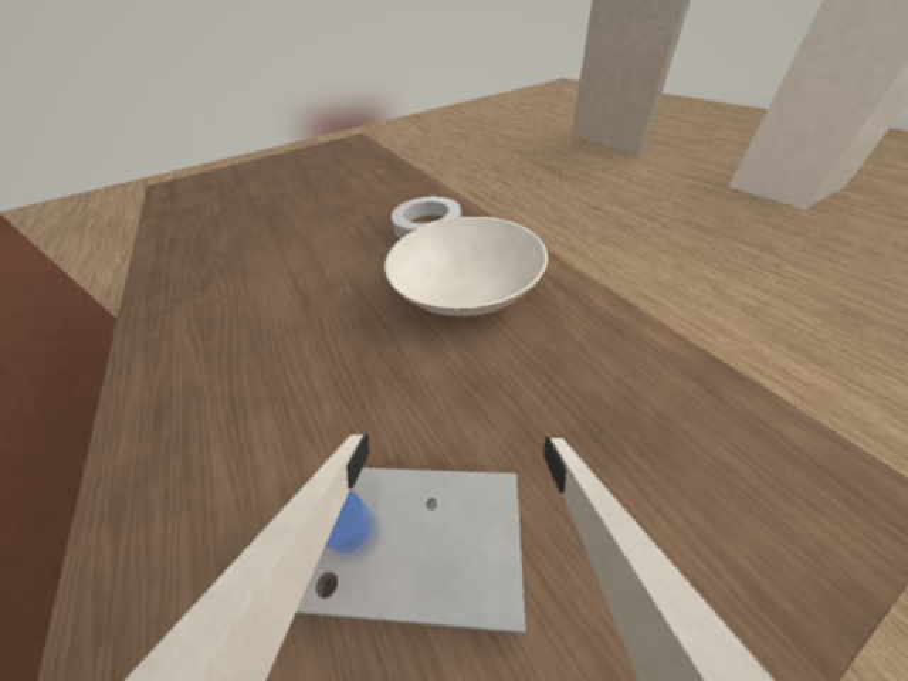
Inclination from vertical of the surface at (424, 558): 90 deg
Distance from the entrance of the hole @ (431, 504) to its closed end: 0.7 cm
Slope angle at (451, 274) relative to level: 1 deg
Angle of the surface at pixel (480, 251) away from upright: 58 deg
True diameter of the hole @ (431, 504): 0.8 cm
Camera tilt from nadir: 44 deg
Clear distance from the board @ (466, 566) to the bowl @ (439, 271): 15.6 cm
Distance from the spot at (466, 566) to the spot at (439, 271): 34.4 cm
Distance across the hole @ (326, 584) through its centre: 1.4 cm
